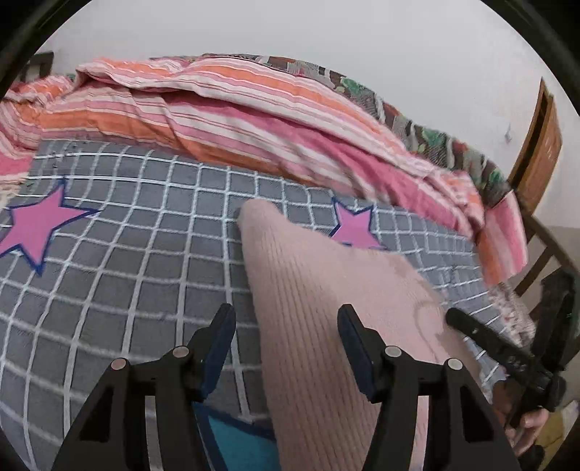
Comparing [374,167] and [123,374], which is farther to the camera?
[374,167]

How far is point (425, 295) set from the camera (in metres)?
0.206

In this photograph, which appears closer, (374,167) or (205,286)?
(205,286)

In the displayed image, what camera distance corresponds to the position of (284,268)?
0.171m

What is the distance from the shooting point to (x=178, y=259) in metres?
0.201

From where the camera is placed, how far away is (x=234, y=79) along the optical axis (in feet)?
0.874

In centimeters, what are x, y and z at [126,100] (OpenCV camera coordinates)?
(-26.0, -24.6, 22.5)

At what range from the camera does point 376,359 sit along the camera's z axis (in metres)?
0.073

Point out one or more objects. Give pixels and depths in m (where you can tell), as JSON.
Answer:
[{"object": "wooden chair", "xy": [539, 151]}, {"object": "grey checked bedsheet", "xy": [126, 260], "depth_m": 0.173}, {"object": "pale pink ribbed knit garment", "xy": [325, 311], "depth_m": 0.137}]

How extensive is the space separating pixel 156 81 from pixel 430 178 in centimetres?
57.9

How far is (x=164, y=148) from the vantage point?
0.278 m

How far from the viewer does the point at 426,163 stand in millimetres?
471

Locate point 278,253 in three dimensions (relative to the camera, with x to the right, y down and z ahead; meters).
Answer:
(-0.006, 0.001, 0.184)

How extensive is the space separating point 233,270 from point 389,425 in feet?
0.647

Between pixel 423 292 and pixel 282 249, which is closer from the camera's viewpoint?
pixel 282 249

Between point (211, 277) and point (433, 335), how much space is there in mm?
212

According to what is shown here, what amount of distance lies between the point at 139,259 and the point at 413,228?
441 mm

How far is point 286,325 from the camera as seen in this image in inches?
5.27
